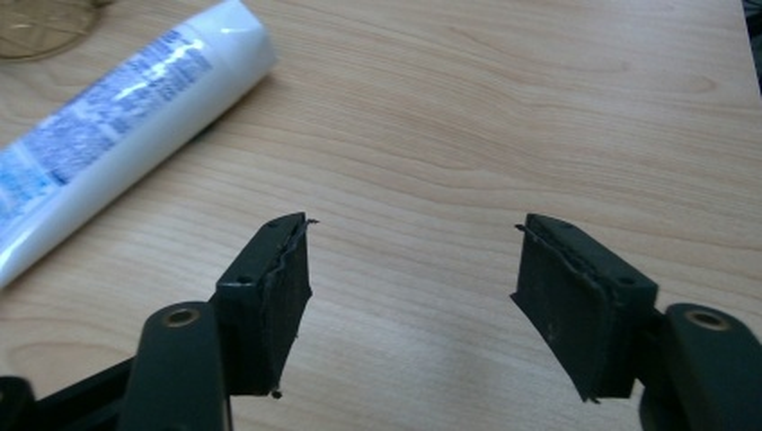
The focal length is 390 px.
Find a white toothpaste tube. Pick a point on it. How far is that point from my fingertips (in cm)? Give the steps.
Where the fingertips would meet: pixel (410, 245), depth ≈ 11.2 cm
White toothpaste tube: pixel (94, 148), depth ≈ 15.2 cm
Forward = object depth - fingertip depth = 15.2 - 11.2 = 4.0 cm
Right of the fingertips ≈ -12.1 cm
Down from the fingertips ≈ -3.5 cm
Distance = √(forward² + right² + down²) = √(4.0² + (-12.1)² + (-3.5)²) = 13.2 cm
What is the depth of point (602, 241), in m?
0.157
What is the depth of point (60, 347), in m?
0.140
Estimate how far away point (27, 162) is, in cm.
15.2
